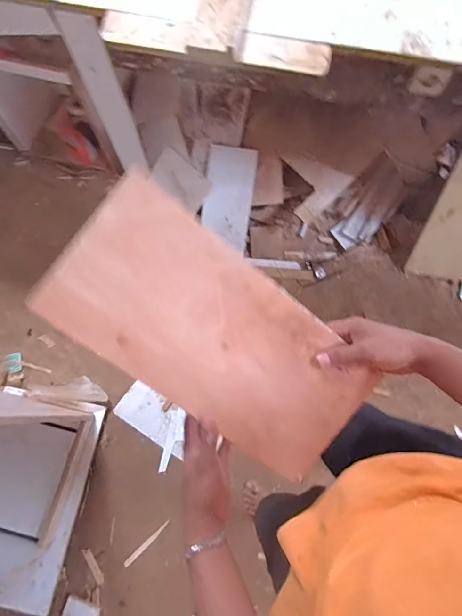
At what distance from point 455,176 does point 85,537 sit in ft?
5.645

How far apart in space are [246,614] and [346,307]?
3.977 ft

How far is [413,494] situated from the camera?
1.310 feet

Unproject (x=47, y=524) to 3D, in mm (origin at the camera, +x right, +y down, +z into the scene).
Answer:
(-591, 697, 1186)

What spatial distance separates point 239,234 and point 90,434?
36.60 inches

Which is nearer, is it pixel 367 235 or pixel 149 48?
pixel 149 48

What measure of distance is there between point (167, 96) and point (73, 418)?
1.248 meters

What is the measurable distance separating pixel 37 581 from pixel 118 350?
4.014 ft

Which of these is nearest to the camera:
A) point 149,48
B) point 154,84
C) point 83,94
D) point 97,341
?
point 97,341

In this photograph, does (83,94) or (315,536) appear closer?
(315,536)

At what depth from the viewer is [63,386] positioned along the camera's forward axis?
1322mm

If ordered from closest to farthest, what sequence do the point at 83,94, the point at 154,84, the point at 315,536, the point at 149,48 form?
the point at 315,536
the point at 149,48
the point at 83,94
the point at 154,84

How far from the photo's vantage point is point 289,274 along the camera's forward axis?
4.915ft

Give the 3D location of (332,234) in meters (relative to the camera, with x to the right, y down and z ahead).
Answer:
(0.419, -0.304, 1.486)

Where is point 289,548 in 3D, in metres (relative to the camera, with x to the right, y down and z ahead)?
(0.079, 0.324, 0.493)

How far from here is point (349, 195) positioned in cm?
149.9

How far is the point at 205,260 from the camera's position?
0.431 metres

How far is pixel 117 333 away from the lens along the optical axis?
0.430m

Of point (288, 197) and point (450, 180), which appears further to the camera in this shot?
point (288, 197)

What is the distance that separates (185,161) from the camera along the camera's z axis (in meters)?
1.438

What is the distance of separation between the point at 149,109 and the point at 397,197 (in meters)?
1.018

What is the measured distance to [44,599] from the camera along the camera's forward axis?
1.158m

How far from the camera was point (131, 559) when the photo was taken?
48.28 inches
